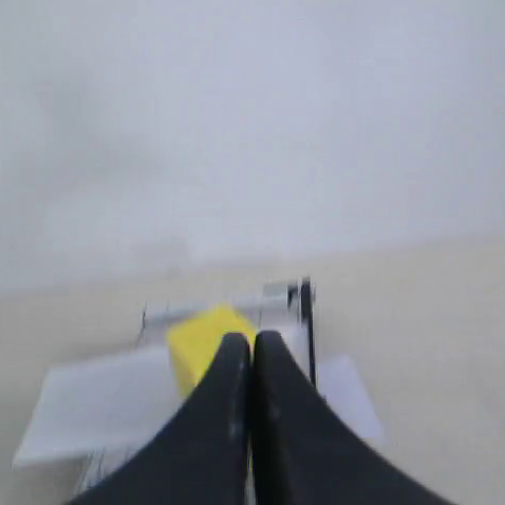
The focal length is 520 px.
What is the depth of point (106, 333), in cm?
66.0
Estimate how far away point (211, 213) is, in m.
0.70
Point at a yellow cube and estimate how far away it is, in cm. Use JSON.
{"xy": [193, 340], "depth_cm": 43.5}
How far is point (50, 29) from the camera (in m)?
0.60
